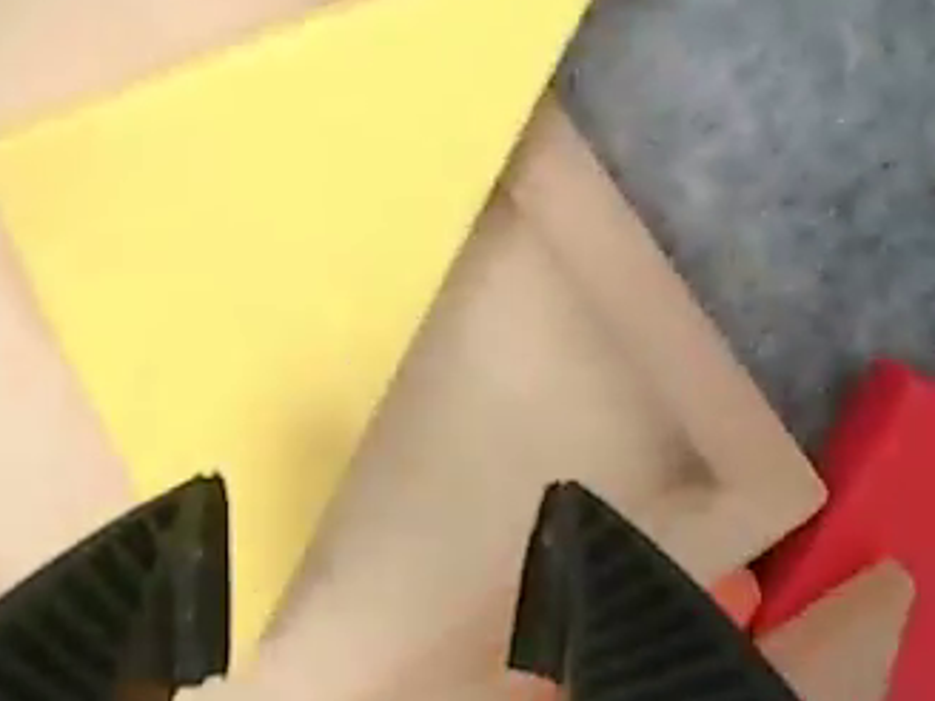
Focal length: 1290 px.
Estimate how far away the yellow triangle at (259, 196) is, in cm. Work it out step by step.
Real size ≈ 4.2 cm
Endpoints: (81, 104), (440, 290)
Apparent size = sqrt((440 - 81)^2 + (290 - 104)^2) = 404 px
Depth = focal length * real size / apparent size = 1290 * 4.2 / 404 = 13.4 cm
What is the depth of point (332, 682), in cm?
16.4
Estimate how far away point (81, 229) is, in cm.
13.5
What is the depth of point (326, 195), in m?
0.13
